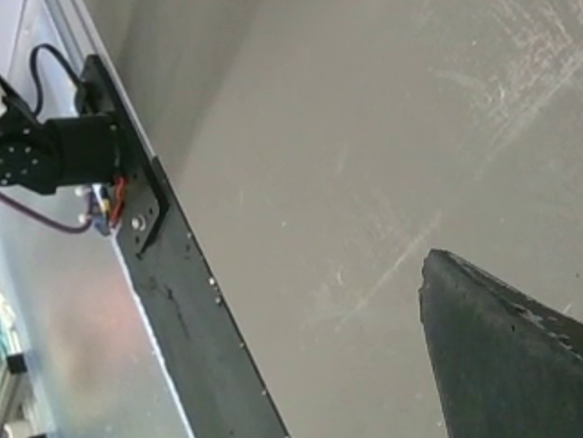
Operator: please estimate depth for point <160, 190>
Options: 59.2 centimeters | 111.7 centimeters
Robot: 59.2 centimeters
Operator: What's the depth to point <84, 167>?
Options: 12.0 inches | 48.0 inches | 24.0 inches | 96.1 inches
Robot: 24.0 inches
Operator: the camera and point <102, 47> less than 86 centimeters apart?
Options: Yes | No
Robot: Yes
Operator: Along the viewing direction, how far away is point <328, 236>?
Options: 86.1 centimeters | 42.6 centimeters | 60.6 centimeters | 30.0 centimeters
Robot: 42.6 centimeters
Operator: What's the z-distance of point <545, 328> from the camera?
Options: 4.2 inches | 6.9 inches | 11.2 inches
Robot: 4.2 inches
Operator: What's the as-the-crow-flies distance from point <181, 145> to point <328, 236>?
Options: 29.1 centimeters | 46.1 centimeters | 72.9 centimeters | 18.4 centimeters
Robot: 18.4 centimeters
